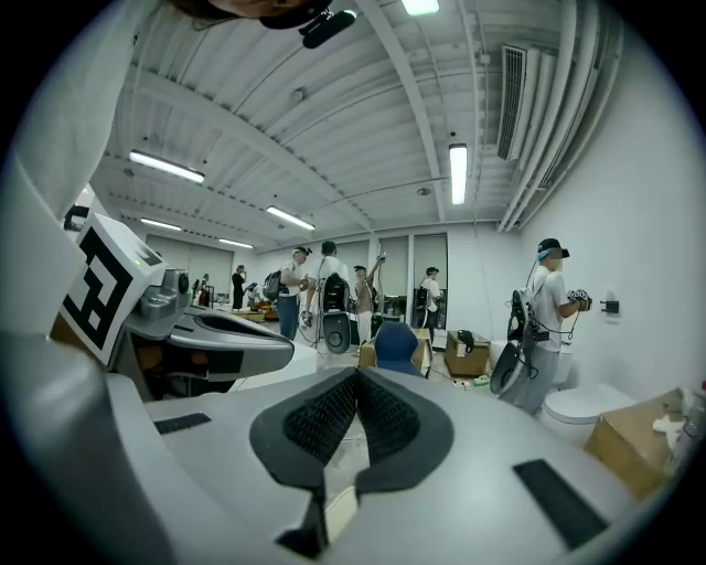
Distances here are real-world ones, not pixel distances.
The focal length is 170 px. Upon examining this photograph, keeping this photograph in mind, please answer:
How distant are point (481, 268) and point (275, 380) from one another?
12.444 feet

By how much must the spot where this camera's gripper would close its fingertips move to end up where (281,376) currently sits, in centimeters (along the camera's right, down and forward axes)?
(-55.3, 62.1, 97.8)

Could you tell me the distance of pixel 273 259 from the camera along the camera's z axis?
539.2 cm

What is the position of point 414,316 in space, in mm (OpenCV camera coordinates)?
(1248, 680, 3570)

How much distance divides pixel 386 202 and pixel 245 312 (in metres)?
4.314

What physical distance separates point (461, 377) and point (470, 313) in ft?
5.108

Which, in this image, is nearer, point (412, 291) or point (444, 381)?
point (444, 381)

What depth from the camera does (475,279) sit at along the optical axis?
9.847 feet

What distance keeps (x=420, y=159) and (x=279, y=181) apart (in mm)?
2271

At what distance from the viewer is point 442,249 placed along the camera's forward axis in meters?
3.438

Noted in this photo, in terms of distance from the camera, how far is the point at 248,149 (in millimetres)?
1672

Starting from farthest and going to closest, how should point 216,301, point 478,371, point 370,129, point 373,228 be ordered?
point 216,301 → point 373,228 → point 478,371 → point 370,129

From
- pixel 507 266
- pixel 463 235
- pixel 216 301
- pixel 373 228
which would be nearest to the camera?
pixel 507 266

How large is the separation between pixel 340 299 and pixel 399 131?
2054 millimetres

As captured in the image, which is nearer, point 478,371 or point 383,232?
point 478,371

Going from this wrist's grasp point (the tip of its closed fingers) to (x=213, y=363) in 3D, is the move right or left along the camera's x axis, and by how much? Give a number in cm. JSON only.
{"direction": "left", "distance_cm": 9.7}

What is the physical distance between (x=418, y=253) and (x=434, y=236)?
0.521 m

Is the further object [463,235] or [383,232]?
[383,232]

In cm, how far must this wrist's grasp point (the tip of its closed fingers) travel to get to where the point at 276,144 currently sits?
258.5

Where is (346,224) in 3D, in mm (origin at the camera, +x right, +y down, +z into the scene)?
(-282, -1587, 4205)

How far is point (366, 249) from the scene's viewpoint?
14.378ft

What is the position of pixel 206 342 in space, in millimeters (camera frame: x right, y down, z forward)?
(-103, 39, 88)

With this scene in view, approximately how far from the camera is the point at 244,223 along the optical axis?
159.98 inches

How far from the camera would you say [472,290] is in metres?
3.024

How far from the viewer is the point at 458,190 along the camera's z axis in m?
1.941

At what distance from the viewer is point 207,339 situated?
0.090 m

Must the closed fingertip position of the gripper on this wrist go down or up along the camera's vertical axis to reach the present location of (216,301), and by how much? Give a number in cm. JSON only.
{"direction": "down", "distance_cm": 52.3}
